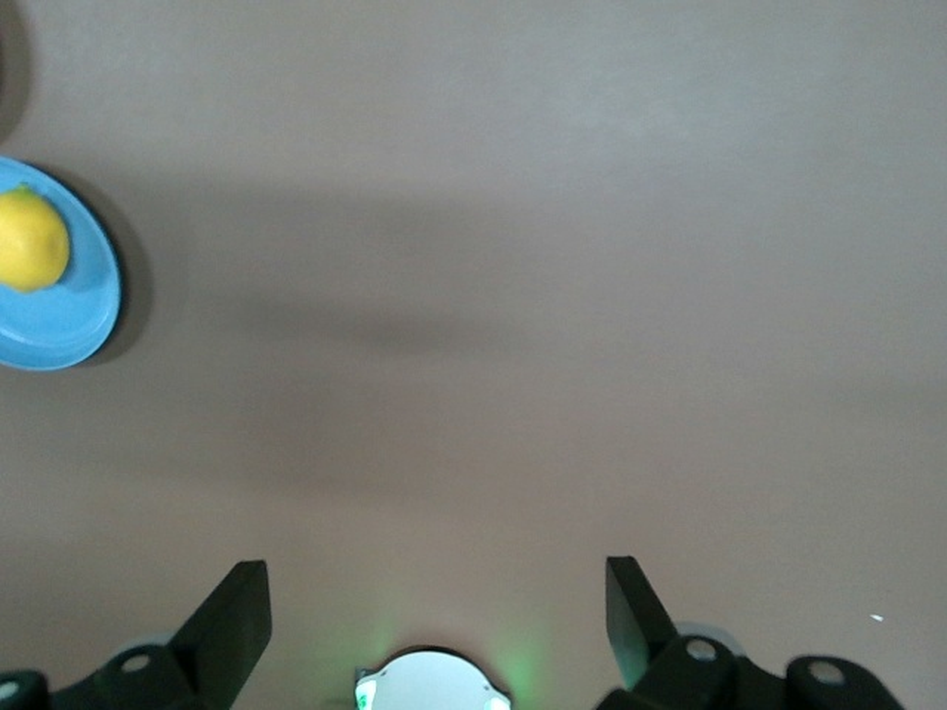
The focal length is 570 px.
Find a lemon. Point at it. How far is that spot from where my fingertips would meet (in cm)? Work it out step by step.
Where the fingertips would meet: pixel (439, 565), depth ≈ 16.4 cm
Lemon: pixel (34, 237), depth ≈ 48.7 cm
Forward = object depth − fingertip depth = 48.7 − 16.4 = 32.3 cm
Right of the fingertips ≈ -36.9 cm
Down from the fingertips ≈ -16.3 cm
Straight-line distance = √(forward² + right² + down²) = √(32.3² + (-36.9)² + (-16.3)²) = 51.7 cm
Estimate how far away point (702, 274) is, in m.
0.501
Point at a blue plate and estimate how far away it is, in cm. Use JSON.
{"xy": [54, 326], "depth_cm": 55.6}
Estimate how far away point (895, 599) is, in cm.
60.6
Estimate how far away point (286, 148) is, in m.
0.491
